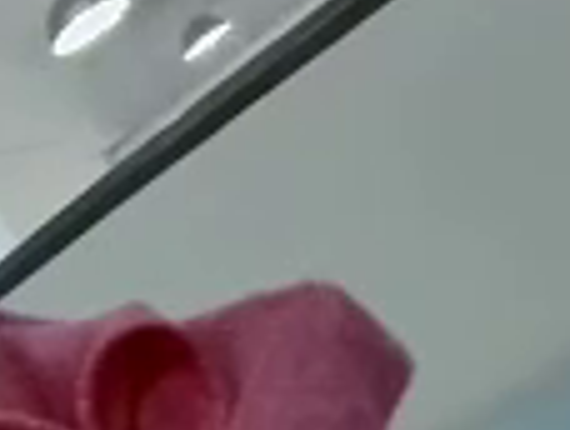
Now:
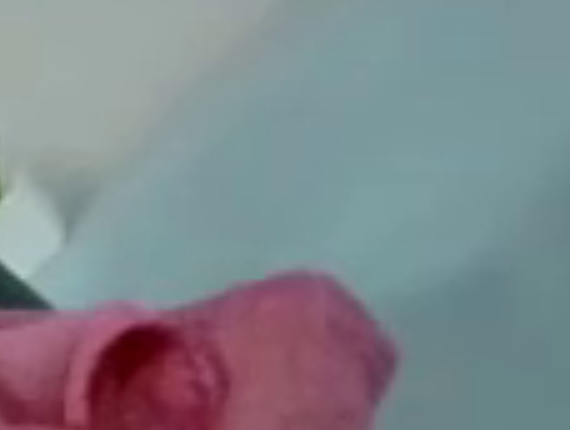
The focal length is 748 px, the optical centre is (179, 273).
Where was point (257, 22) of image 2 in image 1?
out of view
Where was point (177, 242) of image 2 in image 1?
out of view
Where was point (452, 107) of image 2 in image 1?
out of view
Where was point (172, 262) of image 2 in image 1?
out of view
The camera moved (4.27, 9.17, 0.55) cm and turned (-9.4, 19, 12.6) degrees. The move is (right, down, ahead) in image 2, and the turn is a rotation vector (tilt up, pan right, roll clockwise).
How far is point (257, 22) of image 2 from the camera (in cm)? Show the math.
In image 1: out of view, so can't triangulate
Estimated depth ≈ 45.9 cm
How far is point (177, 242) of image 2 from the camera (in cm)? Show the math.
In image 1: out of view, so can't triangulate
Estimated depth ≈ 32.7 cm
